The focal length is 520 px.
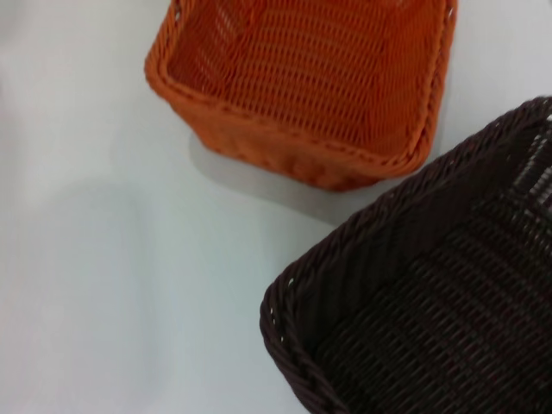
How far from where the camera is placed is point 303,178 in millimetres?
408

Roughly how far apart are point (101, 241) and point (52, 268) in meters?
0.036

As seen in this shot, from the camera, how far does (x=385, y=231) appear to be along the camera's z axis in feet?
1.031

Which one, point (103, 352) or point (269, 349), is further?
point (103, 352)

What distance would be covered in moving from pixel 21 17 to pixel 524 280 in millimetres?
471

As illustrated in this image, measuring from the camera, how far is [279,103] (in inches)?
17.73

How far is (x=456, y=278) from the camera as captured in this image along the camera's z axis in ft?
1.262

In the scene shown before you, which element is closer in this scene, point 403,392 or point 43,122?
point 403,392

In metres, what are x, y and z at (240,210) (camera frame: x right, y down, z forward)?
(-0.032, 0.001, 0.403)

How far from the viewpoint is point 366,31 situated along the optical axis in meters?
0.505

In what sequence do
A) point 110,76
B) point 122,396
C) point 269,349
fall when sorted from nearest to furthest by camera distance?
1. point 269,349
2. point 122,396
3. point 110,76

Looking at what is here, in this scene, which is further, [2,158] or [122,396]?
[2,158]

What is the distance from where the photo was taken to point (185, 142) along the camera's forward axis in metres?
0.425

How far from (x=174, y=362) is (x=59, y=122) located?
21.3cm

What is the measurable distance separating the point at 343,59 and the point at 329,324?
25.5 cm

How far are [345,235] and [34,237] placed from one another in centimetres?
22.2

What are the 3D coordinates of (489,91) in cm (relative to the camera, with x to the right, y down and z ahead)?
(19.9, -11.2, 50.5)

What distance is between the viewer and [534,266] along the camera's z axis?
0.399m

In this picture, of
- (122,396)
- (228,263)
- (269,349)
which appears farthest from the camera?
(228,263)

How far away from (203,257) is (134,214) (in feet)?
0.203

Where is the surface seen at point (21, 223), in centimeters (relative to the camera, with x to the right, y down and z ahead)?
(-18.4, 1.1, 37.2)

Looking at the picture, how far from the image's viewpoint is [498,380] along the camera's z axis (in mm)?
353

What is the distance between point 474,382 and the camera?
1.146 ft
